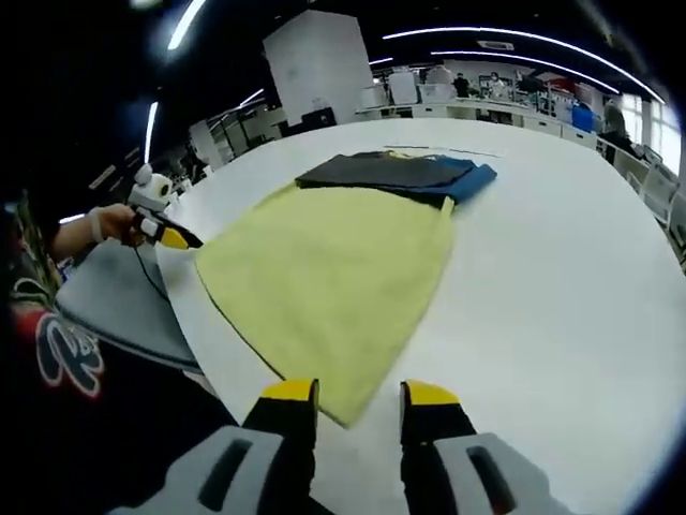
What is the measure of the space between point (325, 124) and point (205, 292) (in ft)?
8.965

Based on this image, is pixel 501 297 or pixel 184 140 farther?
pixel 184 140

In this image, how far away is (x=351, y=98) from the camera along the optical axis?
228.4 cm

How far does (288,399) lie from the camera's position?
7.9cm

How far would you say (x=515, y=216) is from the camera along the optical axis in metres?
0.208

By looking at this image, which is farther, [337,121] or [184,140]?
[184,140]

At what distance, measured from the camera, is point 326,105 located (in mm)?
2197

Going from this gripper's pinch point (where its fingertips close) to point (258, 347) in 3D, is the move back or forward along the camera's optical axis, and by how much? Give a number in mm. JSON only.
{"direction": "forward", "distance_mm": 34}

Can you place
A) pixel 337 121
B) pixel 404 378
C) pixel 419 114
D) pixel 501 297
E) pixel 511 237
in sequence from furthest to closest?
pixel 337 121 > pixel 419 114 > pixel 511 237 > pixel 501 297 > pixel 404 378

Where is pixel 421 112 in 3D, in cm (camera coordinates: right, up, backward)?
(66.4, 163.0, -178.2)

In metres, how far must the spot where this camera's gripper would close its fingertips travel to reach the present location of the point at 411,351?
0.025

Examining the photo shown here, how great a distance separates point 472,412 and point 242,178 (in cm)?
84.0

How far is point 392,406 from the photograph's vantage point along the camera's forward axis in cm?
11.1

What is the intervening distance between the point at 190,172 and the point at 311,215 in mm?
5375

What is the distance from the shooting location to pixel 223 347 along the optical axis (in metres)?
0.168

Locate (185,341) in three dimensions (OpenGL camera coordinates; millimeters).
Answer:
(-188, -75, -191)

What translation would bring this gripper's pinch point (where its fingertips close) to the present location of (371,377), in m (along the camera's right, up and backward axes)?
(-0.002, -0.007, 0.000)

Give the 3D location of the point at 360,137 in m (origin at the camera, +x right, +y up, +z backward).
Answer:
(0.017, 0.471, -0.681)

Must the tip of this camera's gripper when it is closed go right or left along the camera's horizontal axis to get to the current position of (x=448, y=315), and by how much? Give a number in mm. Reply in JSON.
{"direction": "right", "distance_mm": 53}

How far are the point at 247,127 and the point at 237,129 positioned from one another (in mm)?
267

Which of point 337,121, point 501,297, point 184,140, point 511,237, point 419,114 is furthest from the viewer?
point 184,140

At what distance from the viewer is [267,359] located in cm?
15.1

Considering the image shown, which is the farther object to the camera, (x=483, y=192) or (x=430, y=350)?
(x=483, y=192)

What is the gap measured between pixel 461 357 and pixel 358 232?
16.5 centimetres

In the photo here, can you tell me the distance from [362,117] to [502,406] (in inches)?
125.24

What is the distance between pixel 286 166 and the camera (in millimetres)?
586

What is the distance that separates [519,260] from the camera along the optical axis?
163 millimetres
